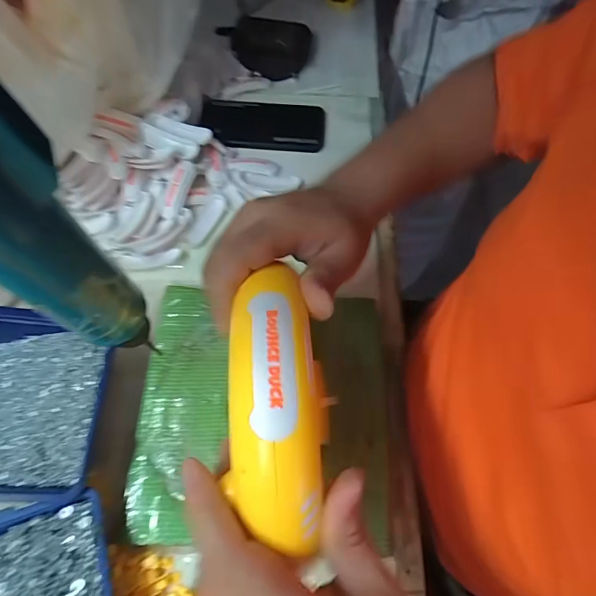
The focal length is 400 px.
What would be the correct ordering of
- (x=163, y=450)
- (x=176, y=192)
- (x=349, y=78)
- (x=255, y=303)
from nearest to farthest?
(x=255, y=303) → (x=163, y=450) → (x=176, y=192) → (x=349, y=78)

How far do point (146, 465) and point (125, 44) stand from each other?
41.1cm

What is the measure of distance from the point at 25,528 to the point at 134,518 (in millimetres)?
74

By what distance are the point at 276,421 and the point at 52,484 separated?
24.1 centimetres

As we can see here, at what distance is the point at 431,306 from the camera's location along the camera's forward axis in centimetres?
55.2

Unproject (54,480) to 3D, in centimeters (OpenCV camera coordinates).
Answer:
(-18.5, 13.9, 30.1)

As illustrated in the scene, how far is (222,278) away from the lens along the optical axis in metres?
0.206

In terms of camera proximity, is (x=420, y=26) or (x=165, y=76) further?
(x=420, y=26)

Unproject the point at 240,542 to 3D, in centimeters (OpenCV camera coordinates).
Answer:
(-2.4, 10.2, 16.5)

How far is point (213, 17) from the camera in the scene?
62.2 cm

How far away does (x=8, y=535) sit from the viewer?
0.958ft

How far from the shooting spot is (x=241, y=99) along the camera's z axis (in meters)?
0.535

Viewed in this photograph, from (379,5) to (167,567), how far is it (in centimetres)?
78.6

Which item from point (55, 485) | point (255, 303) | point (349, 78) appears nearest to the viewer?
point (255, 303)

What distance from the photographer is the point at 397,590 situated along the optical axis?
17.9 cm

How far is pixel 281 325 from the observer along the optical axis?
0.596ft

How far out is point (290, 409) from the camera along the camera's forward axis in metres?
0.166

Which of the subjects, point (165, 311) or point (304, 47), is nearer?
point (165, 311)

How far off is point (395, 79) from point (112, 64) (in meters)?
0.475

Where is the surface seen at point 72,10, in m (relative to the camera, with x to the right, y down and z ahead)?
(-0.212, -0.270, 0.371)

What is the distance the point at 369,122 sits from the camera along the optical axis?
0.541 m

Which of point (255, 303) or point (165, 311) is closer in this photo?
point (255, 303)

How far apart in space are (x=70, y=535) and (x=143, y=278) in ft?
0.761
